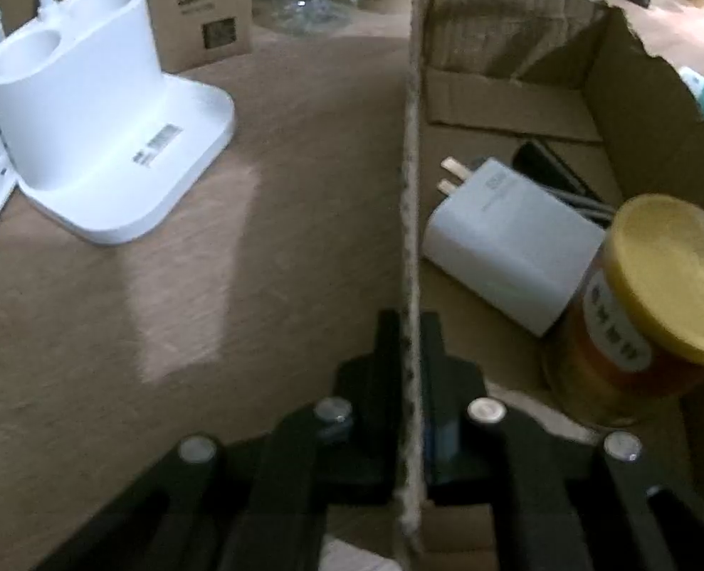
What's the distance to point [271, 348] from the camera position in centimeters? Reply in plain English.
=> The depth is 15.0 centimetres.
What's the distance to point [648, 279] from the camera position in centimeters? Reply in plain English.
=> The depth is 9.0 centimetres.
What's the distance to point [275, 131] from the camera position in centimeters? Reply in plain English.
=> The depth is 20.5 centimetres.
